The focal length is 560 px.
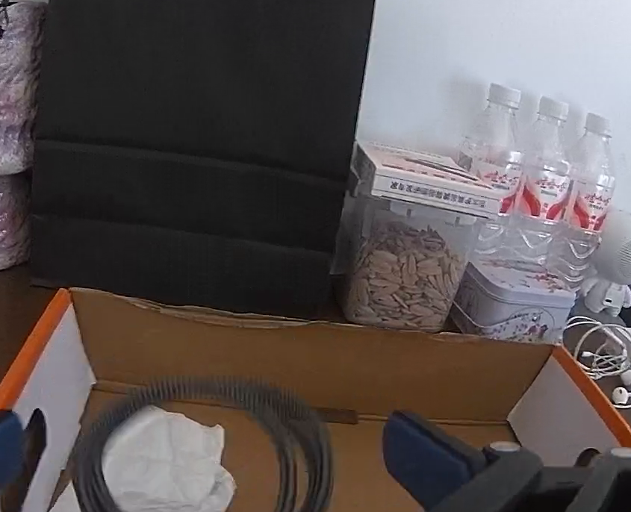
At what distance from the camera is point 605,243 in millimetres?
577

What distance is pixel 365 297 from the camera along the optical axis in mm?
480

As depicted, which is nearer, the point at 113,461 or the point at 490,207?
the point at 113,461

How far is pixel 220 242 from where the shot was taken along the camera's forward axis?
17.76 inches

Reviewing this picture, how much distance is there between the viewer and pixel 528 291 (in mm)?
481

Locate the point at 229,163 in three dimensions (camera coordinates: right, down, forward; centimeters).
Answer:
(-6.6, -7.3, 43.0)

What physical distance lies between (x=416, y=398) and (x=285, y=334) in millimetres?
104

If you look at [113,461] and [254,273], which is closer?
[113,461]

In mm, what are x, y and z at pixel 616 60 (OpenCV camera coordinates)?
(355, -220, 547)

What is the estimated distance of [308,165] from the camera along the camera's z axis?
17.07 inches

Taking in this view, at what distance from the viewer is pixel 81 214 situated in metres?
0.429

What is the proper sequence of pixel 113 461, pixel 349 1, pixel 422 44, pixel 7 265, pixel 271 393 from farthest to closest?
pixel 422 44
pixel 7 265
pixel 349 1
pixel 271 393
pixel 113 461

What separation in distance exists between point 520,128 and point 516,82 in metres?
0.051

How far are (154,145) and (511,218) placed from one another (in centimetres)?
35.3

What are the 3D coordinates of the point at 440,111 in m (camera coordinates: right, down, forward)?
(0.130, -0.145, 0.547)

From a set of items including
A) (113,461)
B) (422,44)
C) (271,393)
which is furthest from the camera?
(422,44)

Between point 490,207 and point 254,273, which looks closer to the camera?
point 490,207

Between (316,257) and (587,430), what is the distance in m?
0.254

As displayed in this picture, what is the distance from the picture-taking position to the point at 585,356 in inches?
20.11

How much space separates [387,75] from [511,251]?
21.6cm

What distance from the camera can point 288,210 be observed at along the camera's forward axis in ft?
1.466

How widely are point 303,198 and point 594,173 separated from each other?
334mm

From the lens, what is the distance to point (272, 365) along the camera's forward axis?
337 millimetres
